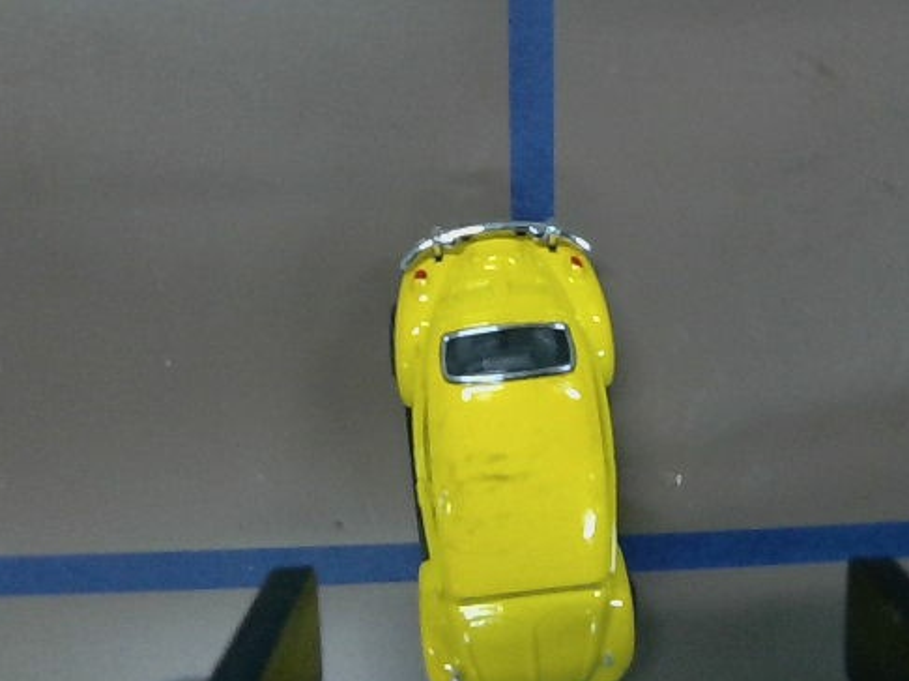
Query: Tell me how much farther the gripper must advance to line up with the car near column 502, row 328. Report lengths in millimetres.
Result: 16
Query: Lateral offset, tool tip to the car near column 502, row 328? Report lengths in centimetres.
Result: left: 1.4
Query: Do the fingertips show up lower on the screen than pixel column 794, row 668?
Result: no
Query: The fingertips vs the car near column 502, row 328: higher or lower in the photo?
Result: lower
